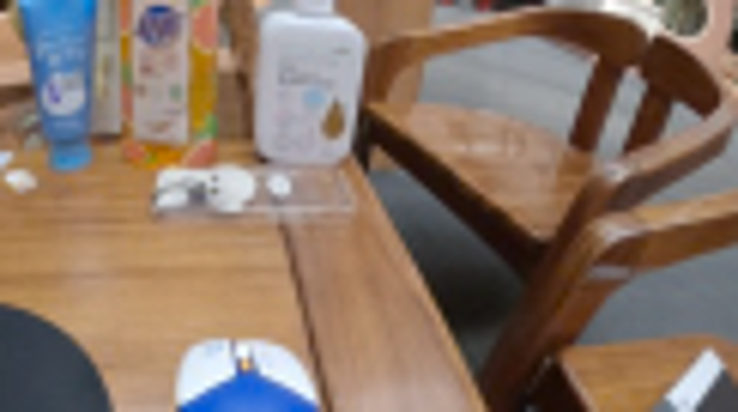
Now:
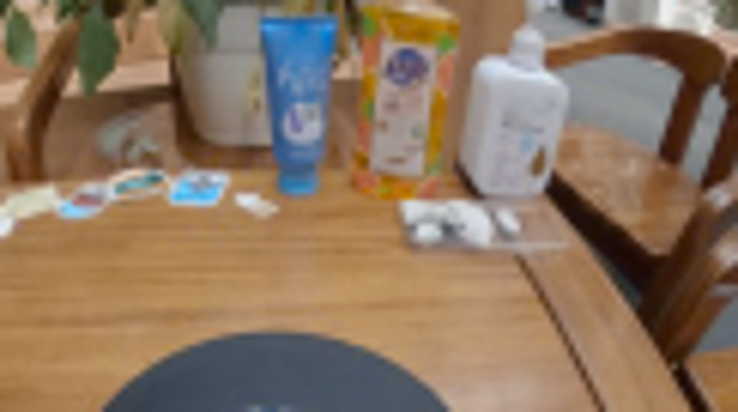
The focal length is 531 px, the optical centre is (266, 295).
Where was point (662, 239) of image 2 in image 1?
[547, 222]
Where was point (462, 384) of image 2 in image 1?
[141, 360]
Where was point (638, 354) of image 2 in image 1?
[411, 331]
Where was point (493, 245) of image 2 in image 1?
[247, 209]
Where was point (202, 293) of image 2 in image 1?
out of view
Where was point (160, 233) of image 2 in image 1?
out of view
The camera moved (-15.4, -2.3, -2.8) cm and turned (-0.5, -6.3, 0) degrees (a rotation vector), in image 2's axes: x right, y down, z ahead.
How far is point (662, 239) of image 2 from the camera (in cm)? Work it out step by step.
In image 1: (547, 222)
Lens distortion: too large to triangulate
Estimated depth ≈ 72.0 cm
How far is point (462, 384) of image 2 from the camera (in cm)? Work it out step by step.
In image 1: (141, 360)
Lens distortion: too large to triangulate
Estimated depth ≈ 30.5 cm
